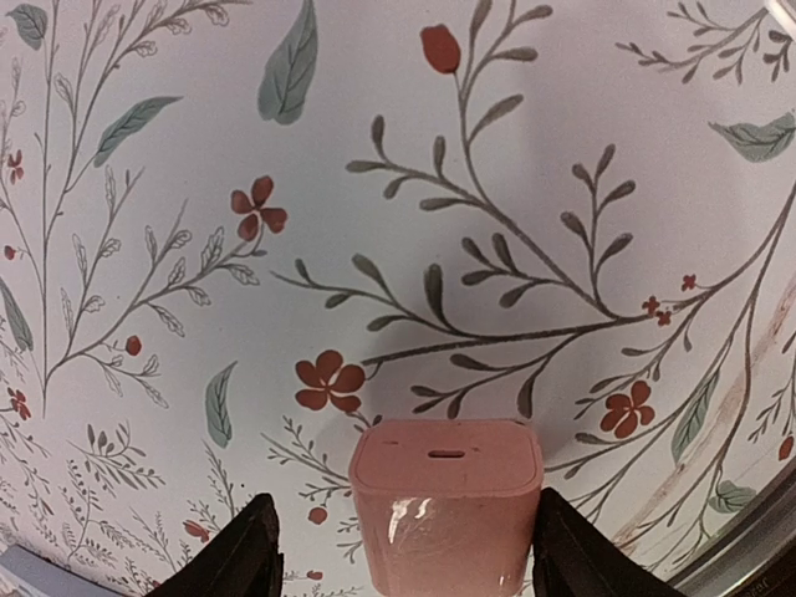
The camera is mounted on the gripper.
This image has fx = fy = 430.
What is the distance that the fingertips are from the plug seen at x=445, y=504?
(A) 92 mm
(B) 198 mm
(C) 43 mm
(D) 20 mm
D
